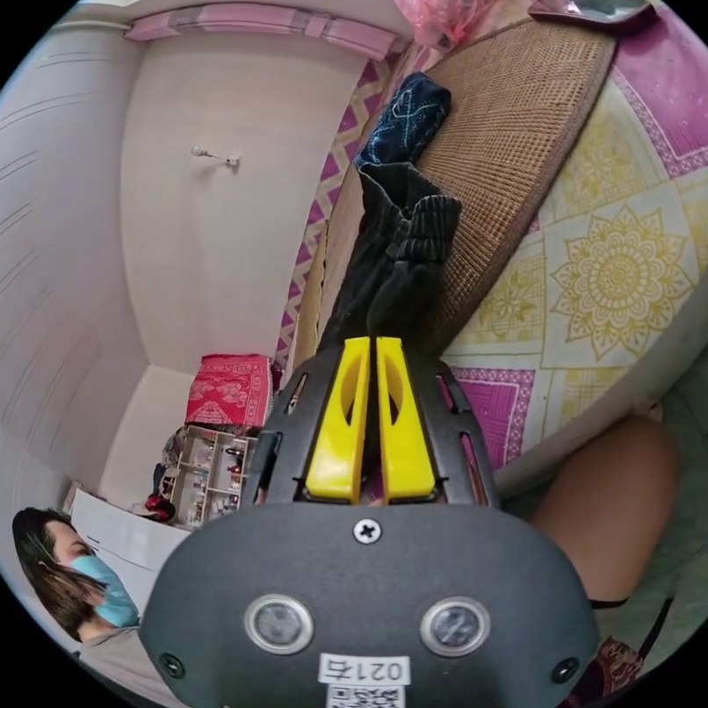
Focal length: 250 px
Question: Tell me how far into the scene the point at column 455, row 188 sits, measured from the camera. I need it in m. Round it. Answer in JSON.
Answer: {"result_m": 0.5}

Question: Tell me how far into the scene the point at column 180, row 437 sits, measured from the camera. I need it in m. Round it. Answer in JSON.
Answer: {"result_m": 3.9}

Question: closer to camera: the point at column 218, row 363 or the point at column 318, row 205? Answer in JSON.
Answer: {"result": "point at column 318, row 205"}

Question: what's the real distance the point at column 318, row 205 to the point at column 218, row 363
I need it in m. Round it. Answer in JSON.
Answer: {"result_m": 3.6}

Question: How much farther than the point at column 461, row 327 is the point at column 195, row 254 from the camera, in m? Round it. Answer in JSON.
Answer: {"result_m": 2.9}

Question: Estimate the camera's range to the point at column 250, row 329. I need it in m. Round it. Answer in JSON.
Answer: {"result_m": 4.5}

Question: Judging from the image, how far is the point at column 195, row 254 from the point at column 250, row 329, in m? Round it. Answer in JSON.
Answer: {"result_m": 1.7}

